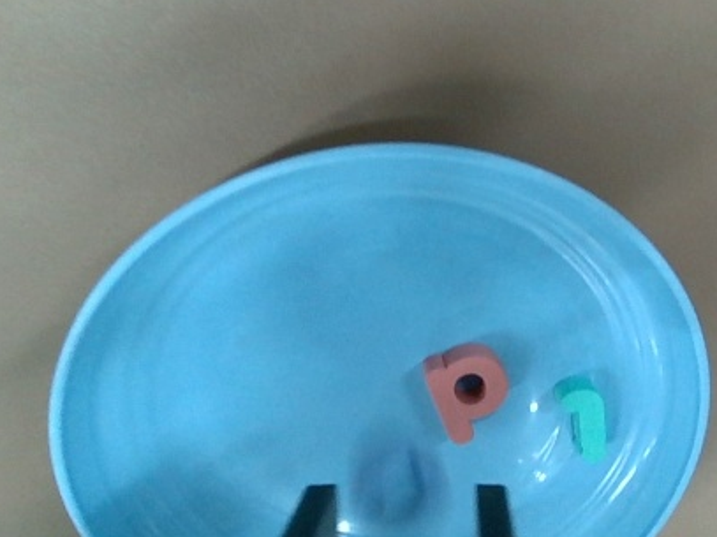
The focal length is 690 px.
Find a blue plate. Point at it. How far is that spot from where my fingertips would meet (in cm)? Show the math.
Where the fingertips would meet: pixel (404, 522), depth ~ 16.4 cm
Blue plate: pixel (240, 367), depth ~ 21.3 cm
Forward = object depth - fingertip depth = 21.3 - 16.4 = 4.9 cm
Right of the fingertips ~ -5.4 cm
Down from the fingertips ~ -3.0 cm
Straight-line distance = sqrt(forward**2 + right**2 + down**2) = sqrt(4.9**2 + (-5.4)**2 + (-3.0)**2) = 7.9 cm
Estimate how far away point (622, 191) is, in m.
0.214
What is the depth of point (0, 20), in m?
0.171
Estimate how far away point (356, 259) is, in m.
0.203
